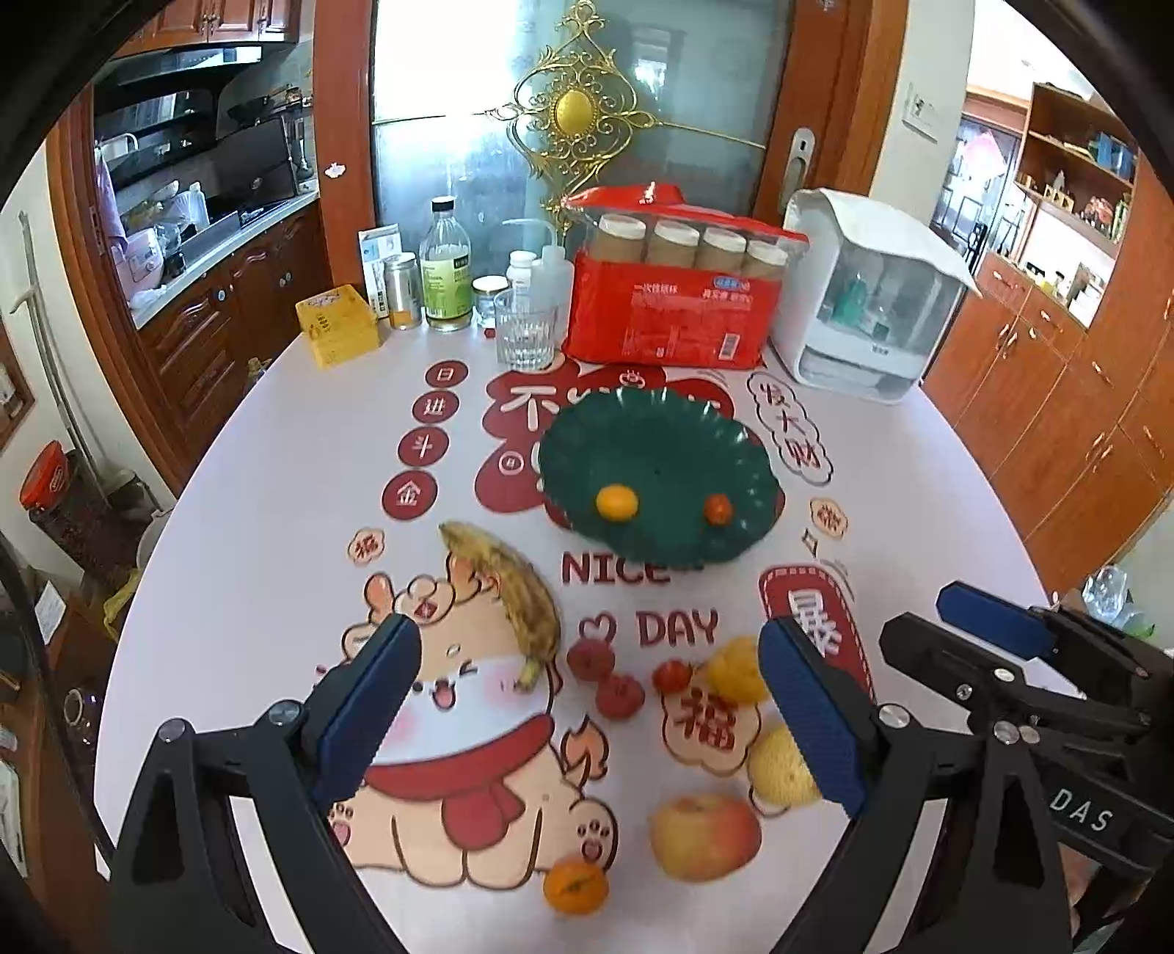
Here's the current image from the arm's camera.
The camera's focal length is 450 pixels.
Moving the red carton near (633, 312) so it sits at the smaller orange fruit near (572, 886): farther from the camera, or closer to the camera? closer
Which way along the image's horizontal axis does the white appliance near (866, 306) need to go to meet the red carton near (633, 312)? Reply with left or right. left
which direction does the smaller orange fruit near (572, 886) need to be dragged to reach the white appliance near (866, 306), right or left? right
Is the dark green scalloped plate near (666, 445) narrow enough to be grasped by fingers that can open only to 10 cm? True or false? false
